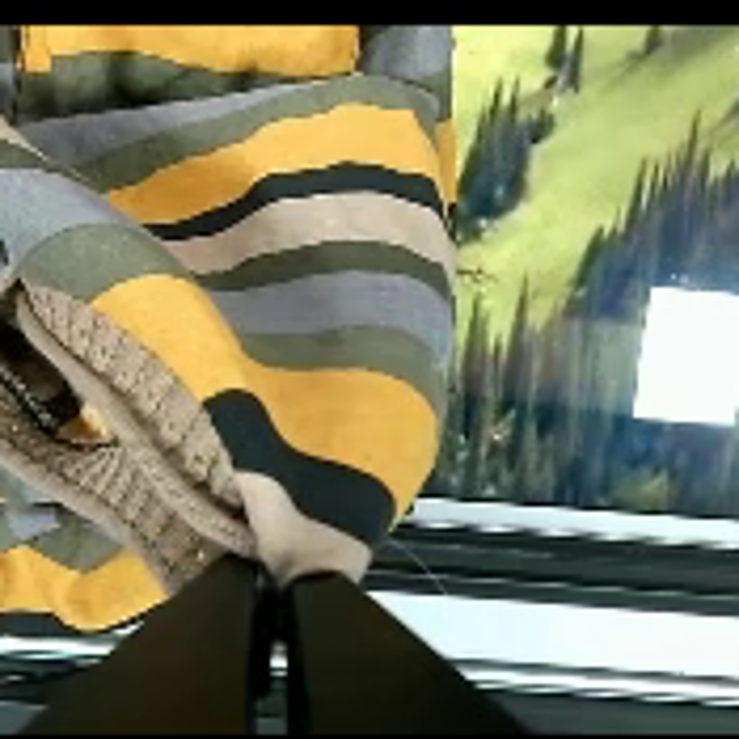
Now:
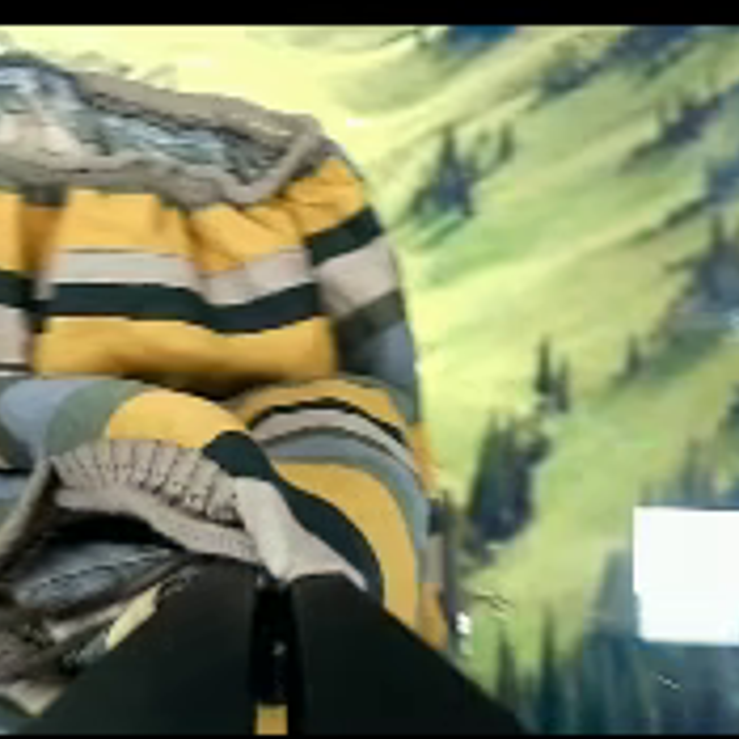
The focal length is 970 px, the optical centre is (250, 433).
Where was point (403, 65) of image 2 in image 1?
out of view
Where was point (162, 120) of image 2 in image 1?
out of view
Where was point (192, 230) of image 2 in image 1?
out of view
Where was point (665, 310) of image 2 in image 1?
out of view
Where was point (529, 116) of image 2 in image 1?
out of view
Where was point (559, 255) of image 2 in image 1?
out of view
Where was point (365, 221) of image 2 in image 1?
out of view
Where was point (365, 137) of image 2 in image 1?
out of view
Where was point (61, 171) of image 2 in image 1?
out of view
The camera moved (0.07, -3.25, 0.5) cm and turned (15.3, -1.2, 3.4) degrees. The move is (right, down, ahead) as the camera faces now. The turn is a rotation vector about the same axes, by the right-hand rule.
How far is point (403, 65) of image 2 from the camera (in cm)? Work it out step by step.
Same point in image 1: out of view, so can't triangulate
Depth ~ 43.1 cm
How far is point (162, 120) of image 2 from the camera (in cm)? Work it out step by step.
Same point in image 1: out of view, so can't triangulate
Depth ~ 39.9 cm
